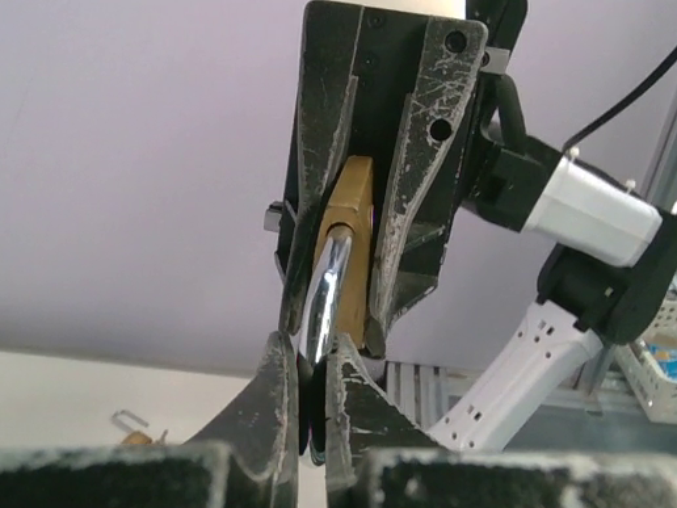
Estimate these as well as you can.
Tell me the distance from the viewpoint to the spot at (x=219, y=255).
Maybe 80.3cm.
Tell me the distance from the viewpoint to the spot at (x=437, y=13).
Maybe 20.4cm.
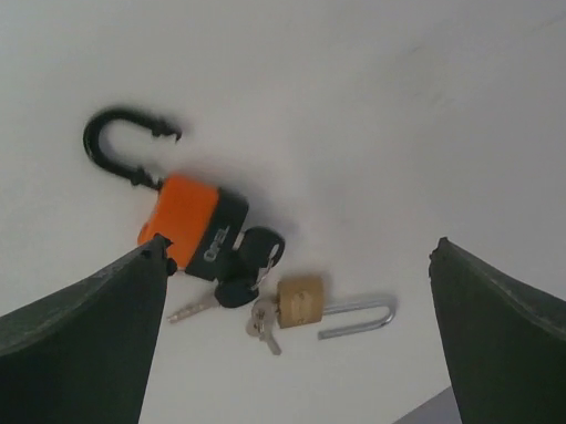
Tell me the distance from the viewpoint to the spot at (x=446, y=302).
Maybe 12.9cm.
Tell me the distance from the viewpoint to the spot at (x=249, y=344).
Maybe 29.8cm.
